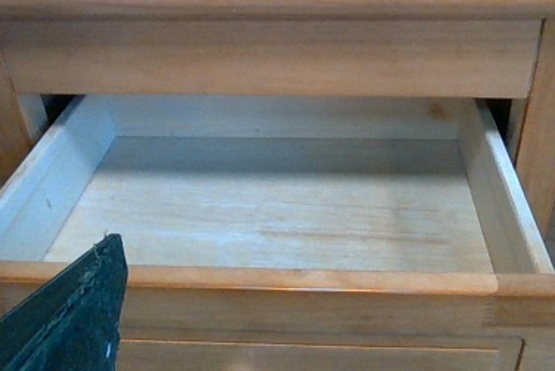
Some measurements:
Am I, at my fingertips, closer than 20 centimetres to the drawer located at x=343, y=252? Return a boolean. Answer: false
